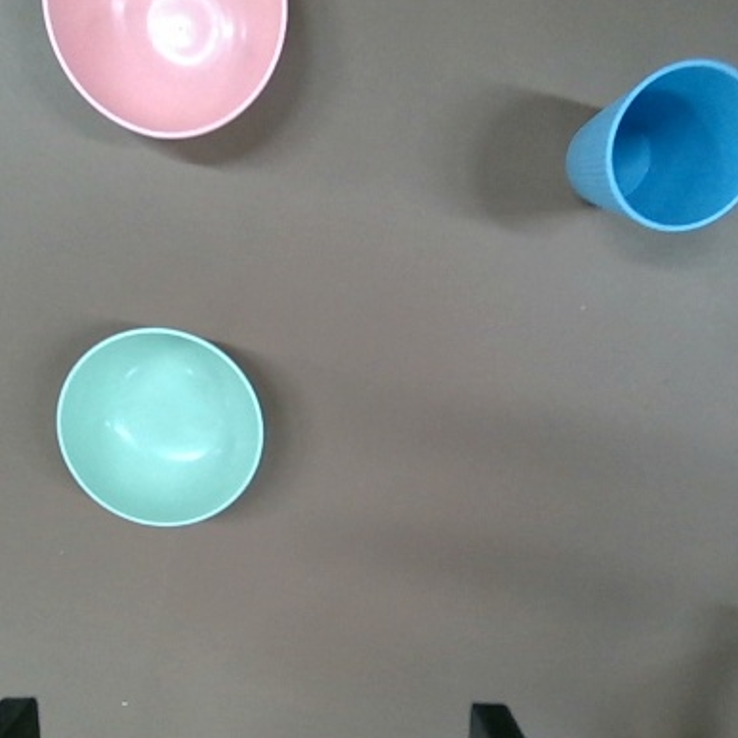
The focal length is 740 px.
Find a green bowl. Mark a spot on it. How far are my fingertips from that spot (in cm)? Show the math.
Where the fingertips would meet: pixel (261, 719), depth ≈ 16.4 cm
Green bowl: pixel (159, 420), depth ≈ 53.3 cm
Forward = object depth - fingertip depth = 53.3 - 16.4 = 36.9 cm
Right of the fingertips ≈ -9.8 cm
Down from the fingertips ≈ -8.2 cm
Straight-line distance = sqrt(forward^2 + right^2 + down^2) = sqrt(36.9^2 + (-9.8)^2 + (-8.2)^2) = 39.0 cm
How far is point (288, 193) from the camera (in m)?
0.489
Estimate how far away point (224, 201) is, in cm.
49.0
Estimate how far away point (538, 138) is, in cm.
47.9
